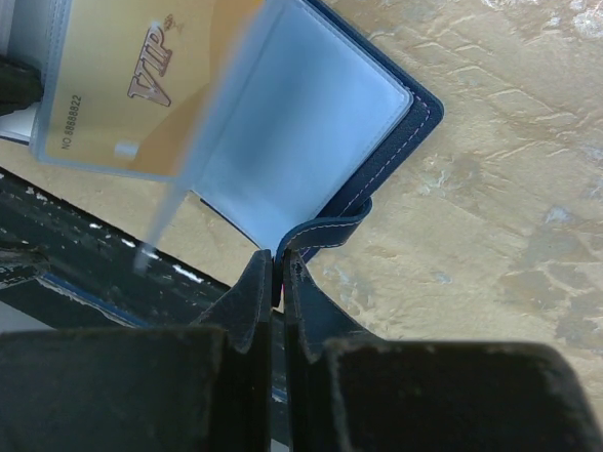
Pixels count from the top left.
fingers to the card holder located at <298, 147> how far
Use millimetres.
44

Euclidean distance, fingertips → the thin credit card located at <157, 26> in millimetres?
89

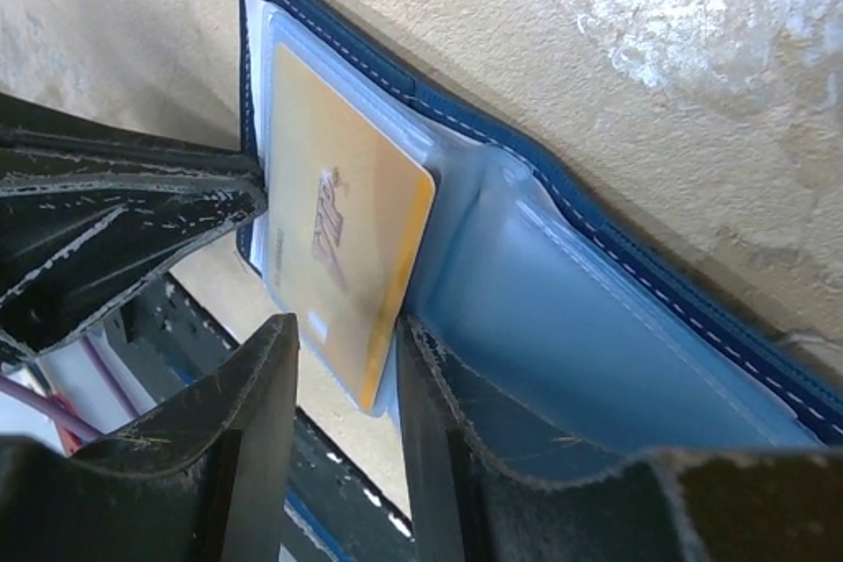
fingers to the card holder located at <571, 315> how far
Use millimetres.
55

Euclidean distance, fingertips → the amber credit card in millimetres?
31

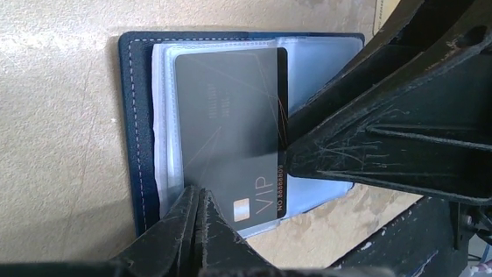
fingers to the dark credit card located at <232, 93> how far
Use millimetres.
47

